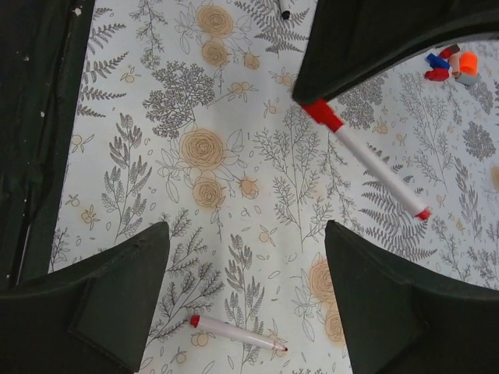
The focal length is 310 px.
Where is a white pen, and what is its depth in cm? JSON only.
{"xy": [207, 323], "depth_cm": 23.8}
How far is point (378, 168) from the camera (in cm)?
17.3
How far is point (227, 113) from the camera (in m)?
0.298
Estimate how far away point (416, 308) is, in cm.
6.9
